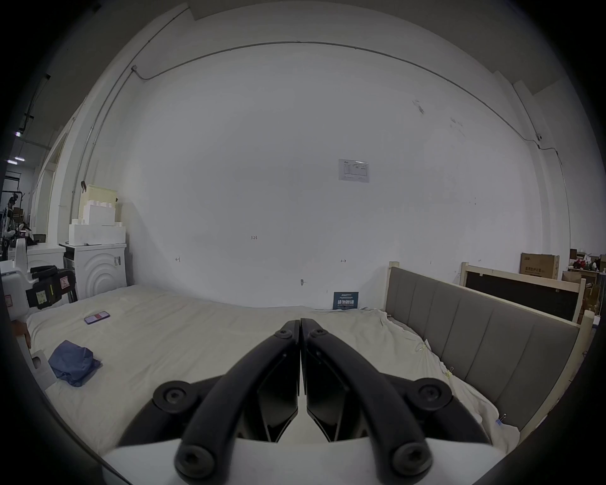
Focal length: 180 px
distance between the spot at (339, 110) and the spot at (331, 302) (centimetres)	147.7
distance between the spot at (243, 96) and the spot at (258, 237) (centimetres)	124.1
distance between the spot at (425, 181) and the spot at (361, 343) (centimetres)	130.0
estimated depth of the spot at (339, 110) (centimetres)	116.8
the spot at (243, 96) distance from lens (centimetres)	115.0
